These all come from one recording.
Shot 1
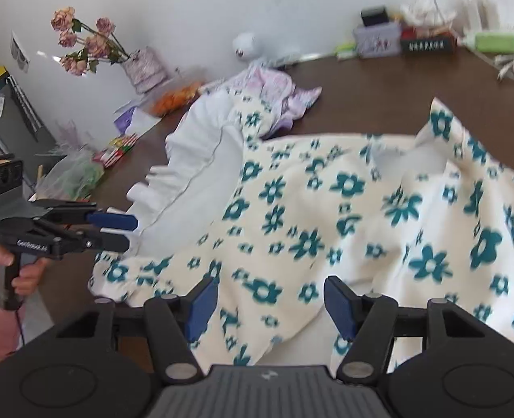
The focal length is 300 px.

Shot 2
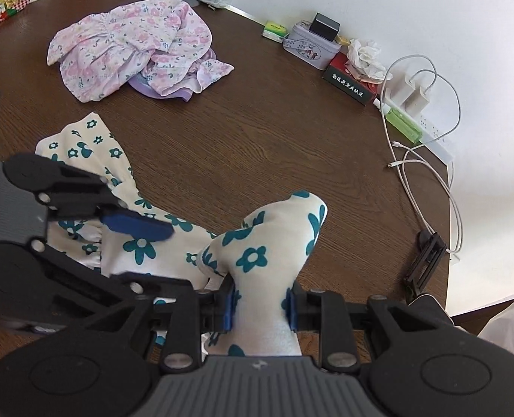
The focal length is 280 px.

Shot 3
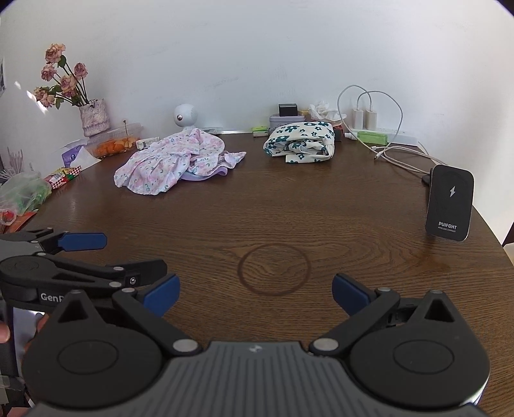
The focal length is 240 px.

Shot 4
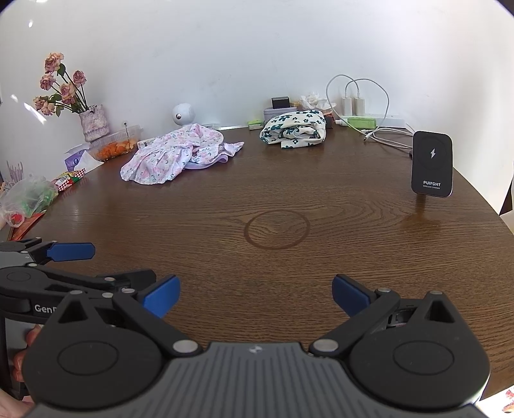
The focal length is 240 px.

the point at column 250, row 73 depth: 71.4 cm
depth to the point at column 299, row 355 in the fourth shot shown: 5.2 cm
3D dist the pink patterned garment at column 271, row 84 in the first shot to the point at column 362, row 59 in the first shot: 21.6 cm
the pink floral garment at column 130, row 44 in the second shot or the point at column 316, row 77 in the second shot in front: The pink floral garment at column 130, row 44 in the second shot
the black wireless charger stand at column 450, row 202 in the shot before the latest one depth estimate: 22.3 cm
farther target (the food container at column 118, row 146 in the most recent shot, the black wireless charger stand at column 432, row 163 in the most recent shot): The food container
